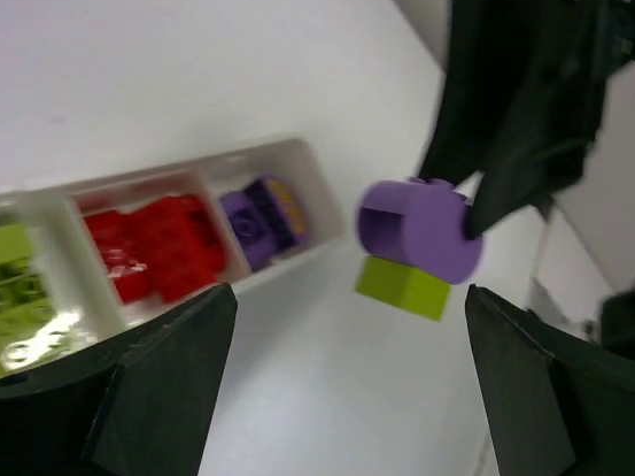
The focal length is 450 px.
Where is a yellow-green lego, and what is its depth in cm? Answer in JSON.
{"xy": [399, 285], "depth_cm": 19.1}
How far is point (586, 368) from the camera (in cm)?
8.0
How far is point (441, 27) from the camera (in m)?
0.690
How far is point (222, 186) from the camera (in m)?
0.364
